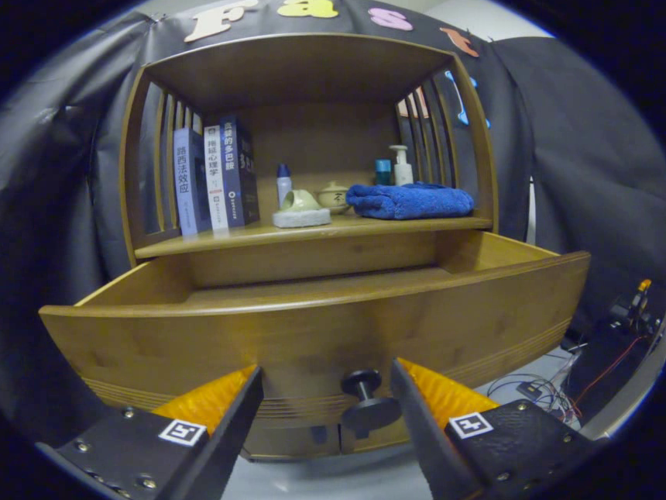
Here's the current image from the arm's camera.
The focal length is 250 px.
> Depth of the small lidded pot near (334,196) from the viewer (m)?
0.534 m
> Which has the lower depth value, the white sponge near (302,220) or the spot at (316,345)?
the spot at (316,345)
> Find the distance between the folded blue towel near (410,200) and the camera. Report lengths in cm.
34.2 cm
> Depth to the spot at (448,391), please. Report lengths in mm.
94 mm
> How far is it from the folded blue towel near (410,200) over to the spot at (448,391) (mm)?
298 mm
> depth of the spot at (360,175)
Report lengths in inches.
25.6 in
